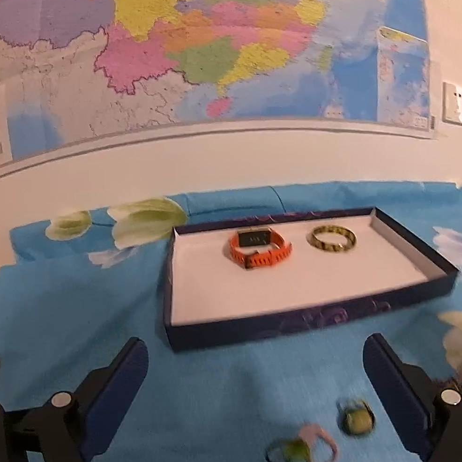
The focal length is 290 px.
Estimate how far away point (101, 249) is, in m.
0.380
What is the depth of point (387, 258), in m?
0.336
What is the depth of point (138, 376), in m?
0.096
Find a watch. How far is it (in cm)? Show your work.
Position in the image: (253, 259)
Edges: (229, 252), (291, 244)
Size in pixels = sqrt((291 - 229)^2 + (252 - 244)^2) = 63 px
True size ≈ 7.2 cm
Depth = focal length * true size / size in pixels = 290 * 7.2 / 63 = 33.1 cm
